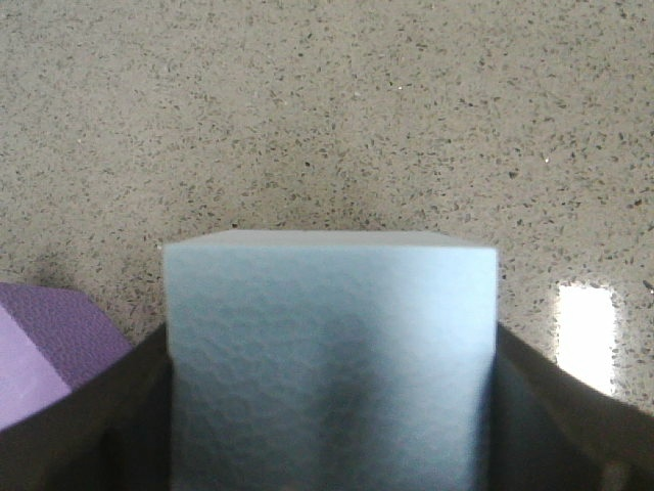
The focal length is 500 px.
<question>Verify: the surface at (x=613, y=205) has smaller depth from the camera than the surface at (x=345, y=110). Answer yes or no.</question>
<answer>yes</answer>
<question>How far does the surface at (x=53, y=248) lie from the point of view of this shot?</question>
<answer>257 millimeters</answer>
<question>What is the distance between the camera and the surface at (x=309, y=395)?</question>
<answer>90 millimeters</answer>
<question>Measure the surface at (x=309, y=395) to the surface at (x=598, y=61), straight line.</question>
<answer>212 millimeters</answer>
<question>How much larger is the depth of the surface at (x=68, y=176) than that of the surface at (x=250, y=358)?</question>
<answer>176 millimeters</answer>
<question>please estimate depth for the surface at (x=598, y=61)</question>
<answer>227 millimeters</answer>
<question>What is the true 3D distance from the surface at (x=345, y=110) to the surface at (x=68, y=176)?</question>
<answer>149 millimeters</answer>
